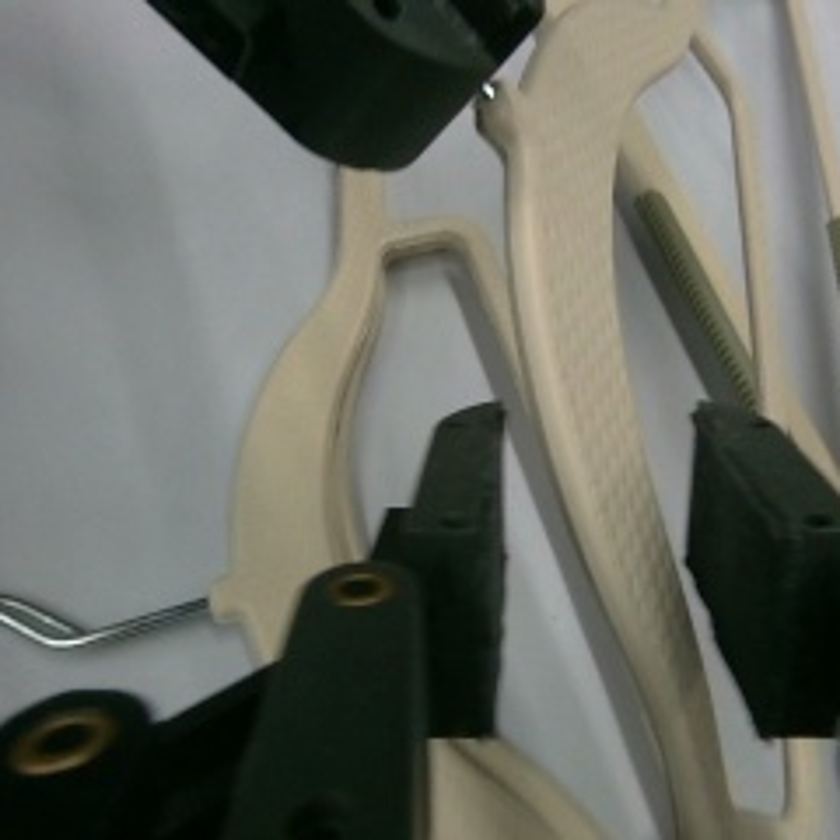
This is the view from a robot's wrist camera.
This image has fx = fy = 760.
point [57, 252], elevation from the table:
0.0 centimeters
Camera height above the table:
15.4 centimeters
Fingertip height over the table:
5.4 centimeters
